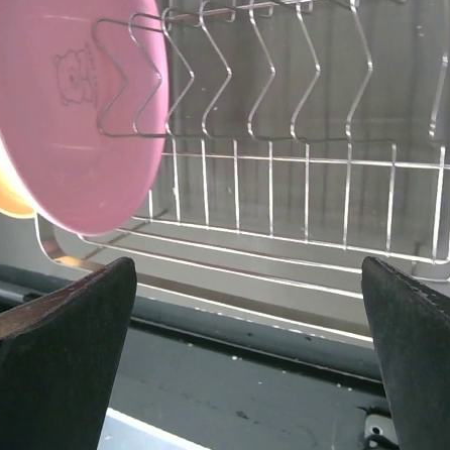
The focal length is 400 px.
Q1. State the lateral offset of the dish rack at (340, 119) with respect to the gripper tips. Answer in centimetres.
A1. 6.6 centimeters right

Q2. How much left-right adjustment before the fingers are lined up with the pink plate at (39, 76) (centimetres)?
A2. 12.4 centimeters left

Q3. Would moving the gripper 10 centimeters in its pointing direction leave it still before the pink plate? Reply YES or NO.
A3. YES

